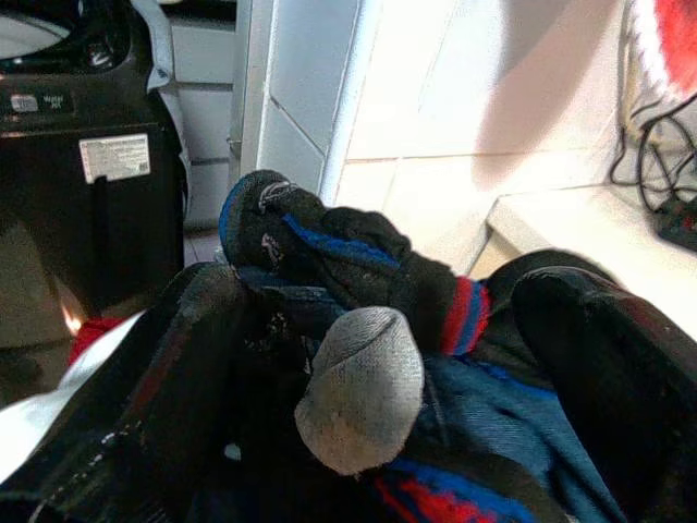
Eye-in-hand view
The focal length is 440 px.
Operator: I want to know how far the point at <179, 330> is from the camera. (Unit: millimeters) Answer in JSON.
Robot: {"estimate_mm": 69}
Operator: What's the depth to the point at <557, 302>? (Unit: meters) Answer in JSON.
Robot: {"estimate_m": 0.087}
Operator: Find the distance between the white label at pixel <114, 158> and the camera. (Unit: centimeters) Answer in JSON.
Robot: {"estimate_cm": 47.2}
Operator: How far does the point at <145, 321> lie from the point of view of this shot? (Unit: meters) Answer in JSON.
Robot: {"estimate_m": 0.072}
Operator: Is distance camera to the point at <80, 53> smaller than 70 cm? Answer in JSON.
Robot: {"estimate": true}
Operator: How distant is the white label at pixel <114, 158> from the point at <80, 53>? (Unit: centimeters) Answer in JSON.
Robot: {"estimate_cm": 10.8}
